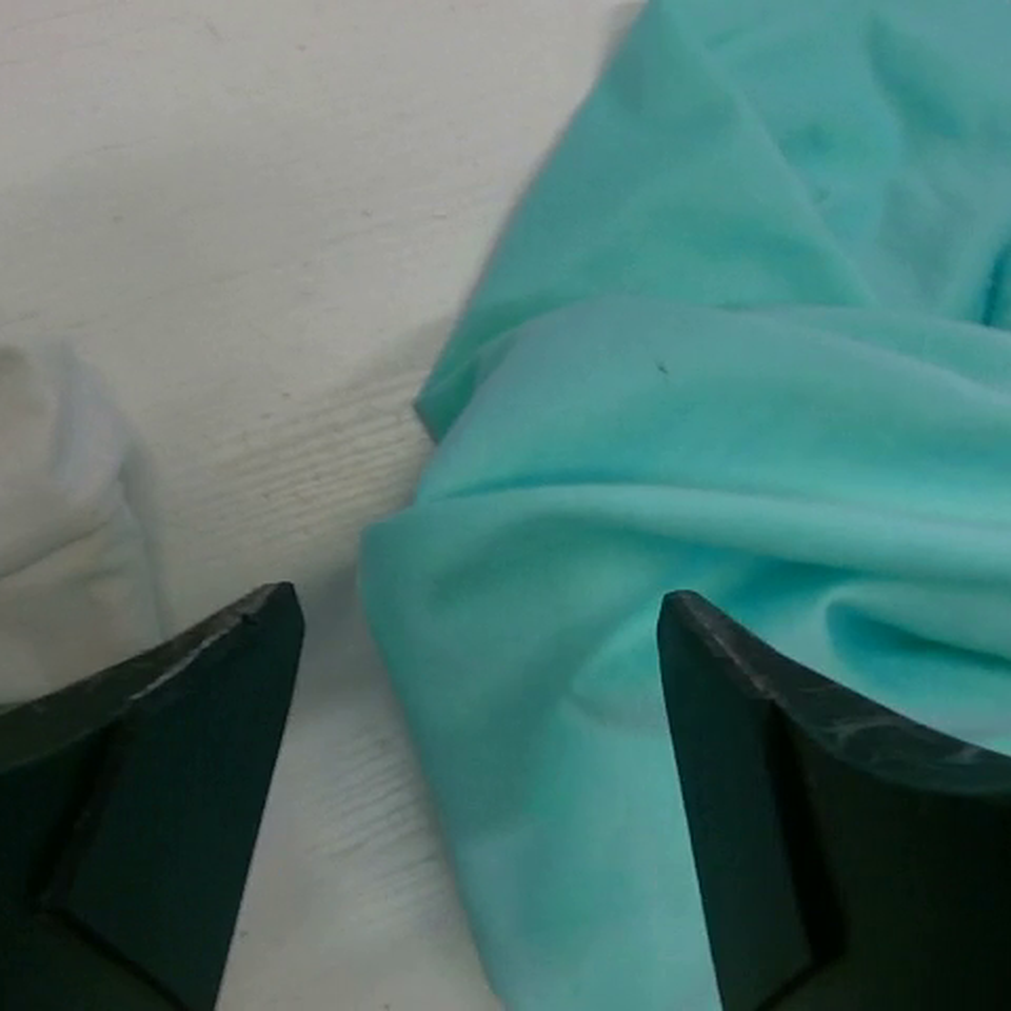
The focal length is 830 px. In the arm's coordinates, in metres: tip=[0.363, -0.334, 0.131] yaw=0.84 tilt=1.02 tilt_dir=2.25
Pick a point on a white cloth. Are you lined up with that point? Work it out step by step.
White cloth: pixel (1, 578)
Spot straight below the gripper: (435, 606)
Offset right in the image ~ -0.101 m
Offset up in the image ~ 0.006 m
Image right, in the arm's axes = (cos(yaw), sin(yaw)) = (cos(0.84), sin(0.84)) = (0.667, 0.745)
Image up, in the arm's axes = (-sin(yaw), cos(yaw)) = (-0.745, 0.667)
Move = offset right * image right + offset up * image up = -0.101 * (0.667, 0.745) + 0.006 * (-0.745, 0.667) = (-0.072, -0.071) m
Target = tip + move = (0.363, -0.334) + (-0.072, -0.071) = (0.291, -0.405) m
Distance to move = sqrt((-0.072)**2 + (-0.071)**2) = 0.101 m
Lined up (within 0.02 m)? 0.101 >= 0.02, so no
